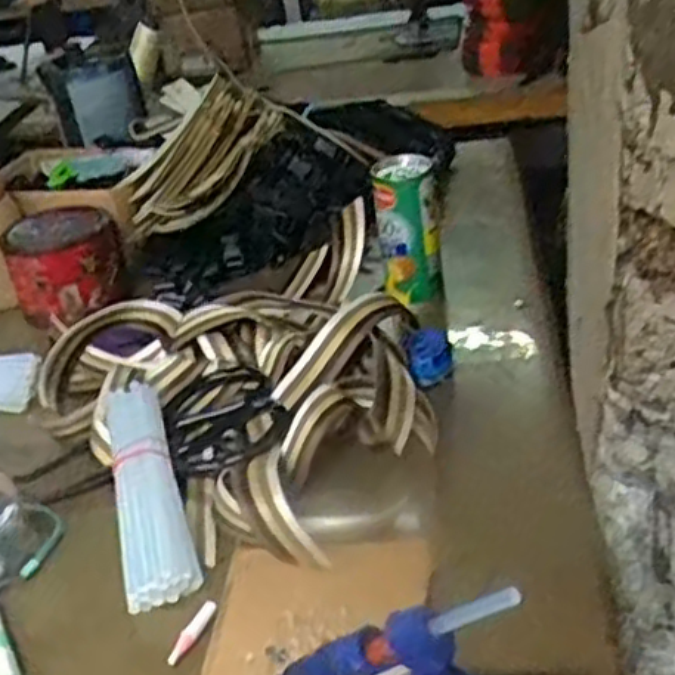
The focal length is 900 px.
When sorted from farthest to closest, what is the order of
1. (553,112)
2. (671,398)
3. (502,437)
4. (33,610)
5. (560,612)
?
(553,112)
(502,437)
(33,610)
(560,612)
(671,398)

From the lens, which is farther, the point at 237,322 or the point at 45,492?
the point at 237,322

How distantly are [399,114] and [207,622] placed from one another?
73.6 cm

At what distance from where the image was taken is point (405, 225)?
2.517 ft

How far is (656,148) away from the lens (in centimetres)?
37.2

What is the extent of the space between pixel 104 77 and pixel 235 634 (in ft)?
2.403

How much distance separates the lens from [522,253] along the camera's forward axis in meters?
0.863

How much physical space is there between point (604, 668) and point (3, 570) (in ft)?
1.234

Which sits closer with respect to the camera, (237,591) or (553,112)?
(237,591)

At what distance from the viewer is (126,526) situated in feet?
1.851

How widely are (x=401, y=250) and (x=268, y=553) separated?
0.324 meters

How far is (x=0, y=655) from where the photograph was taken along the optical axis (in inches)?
20.15

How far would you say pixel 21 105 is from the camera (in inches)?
52.24

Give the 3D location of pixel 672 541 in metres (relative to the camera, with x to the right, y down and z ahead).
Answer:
(0.200, 0.122, 0.539)

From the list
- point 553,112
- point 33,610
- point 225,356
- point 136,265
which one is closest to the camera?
point 33,610

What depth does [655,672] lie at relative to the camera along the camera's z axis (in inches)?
22.42

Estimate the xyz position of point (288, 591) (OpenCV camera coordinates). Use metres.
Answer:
(-0.029, 0.152, 0.538)

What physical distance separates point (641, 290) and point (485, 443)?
241mm

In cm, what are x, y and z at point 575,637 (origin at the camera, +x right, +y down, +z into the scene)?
(12.9, 16.2, 48.7)

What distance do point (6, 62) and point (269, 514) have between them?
118.0 centimetres

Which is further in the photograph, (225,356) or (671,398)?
(225,356)

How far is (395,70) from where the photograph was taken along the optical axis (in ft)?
4.486

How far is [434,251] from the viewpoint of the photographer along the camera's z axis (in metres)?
0.779
